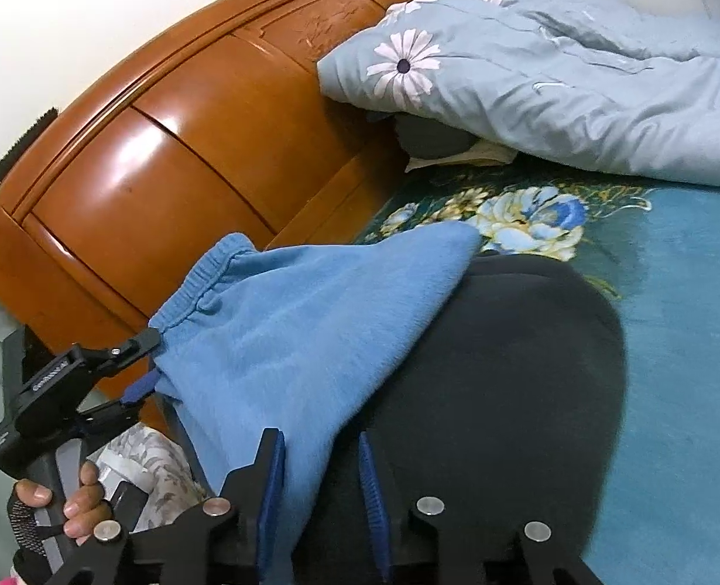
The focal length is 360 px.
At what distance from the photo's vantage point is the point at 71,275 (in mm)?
456

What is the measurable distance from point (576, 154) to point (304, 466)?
511 mm

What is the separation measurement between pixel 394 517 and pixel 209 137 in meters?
0.641

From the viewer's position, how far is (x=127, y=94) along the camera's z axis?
0.488 metres

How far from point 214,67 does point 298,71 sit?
165mm

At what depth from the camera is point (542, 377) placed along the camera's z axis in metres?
0.133

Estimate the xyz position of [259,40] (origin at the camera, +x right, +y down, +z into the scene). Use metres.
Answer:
(-0.184, -0.537, 0.593)

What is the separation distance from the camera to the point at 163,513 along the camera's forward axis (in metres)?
0.357

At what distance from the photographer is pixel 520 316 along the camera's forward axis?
0.157 m

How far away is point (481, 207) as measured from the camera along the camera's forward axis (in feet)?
1.782

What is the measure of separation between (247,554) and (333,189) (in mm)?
694

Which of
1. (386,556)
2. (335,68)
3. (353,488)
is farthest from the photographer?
(335,68)

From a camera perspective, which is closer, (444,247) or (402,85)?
(444,247)

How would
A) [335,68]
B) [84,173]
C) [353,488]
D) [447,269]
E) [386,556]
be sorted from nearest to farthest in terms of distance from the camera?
[386,556] < [353,488] < [447,269] < [84,173] < [335,68]

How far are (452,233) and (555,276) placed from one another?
5.9 centimetres

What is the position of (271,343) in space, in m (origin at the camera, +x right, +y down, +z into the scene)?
(-0.048, 0.027, 0.188)

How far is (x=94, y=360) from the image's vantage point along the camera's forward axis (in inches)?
7.70

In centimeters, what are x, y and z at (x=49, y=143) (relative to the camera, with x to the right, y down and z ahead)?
(-53.7, -30.3, 42.6)

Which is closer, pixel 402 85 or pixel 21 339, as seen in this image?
pixel 21 339

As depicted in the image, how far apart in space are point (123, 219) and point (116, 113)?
0.700 ft

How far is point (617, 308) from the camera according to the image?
0.291 m

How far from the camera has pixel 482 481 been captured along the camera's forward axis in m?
0.108
